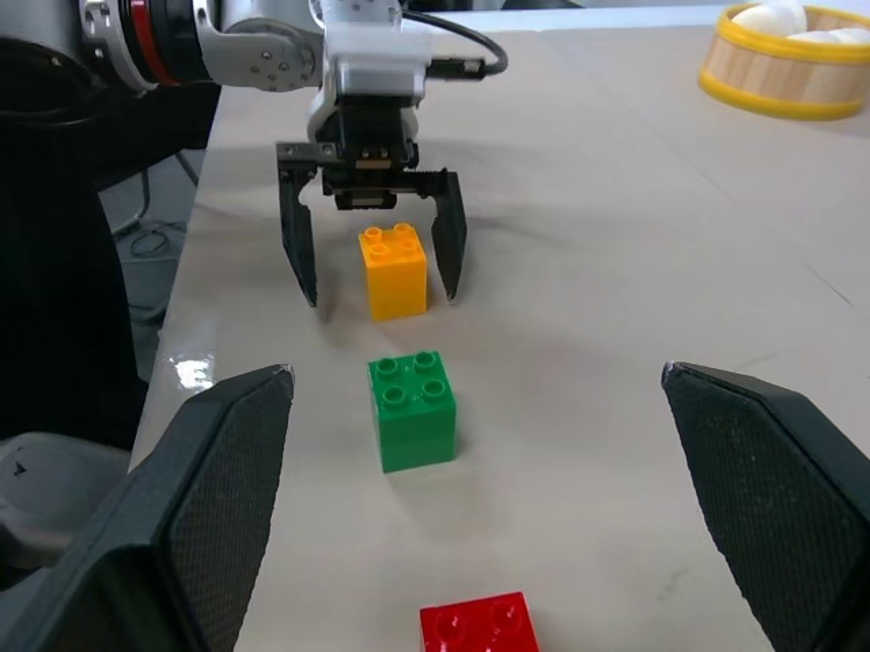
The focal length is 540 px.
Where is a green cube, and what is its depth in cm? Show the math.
Position in the image: (412, 397)
Edge pixels: (405, 356), (423, 464)
Size in pixels = √((423 - 405)² + (464 - 356)²) = 109 px
True size ≈ 4.5 cm
Depth = focal length × true size / size in pixels = 540 × 4.5 / 109 = 22.3 cm
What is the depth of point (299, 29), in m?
0.275
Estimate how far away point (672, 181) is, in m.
0.411
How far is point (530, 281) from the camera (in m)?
0.310
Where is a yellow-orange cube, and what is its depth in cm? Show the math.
Position in the image: (394, 257)
Edge pixels: (389, 230), (403, 315)
Size in pixels = √((403 - 389)² + (315 - 230)²) = 86 px
True size ≈ 4.5 cm
Depth = focal length × true size / size in pixels = 540 × 4.5 / 86 = 28.3 cm
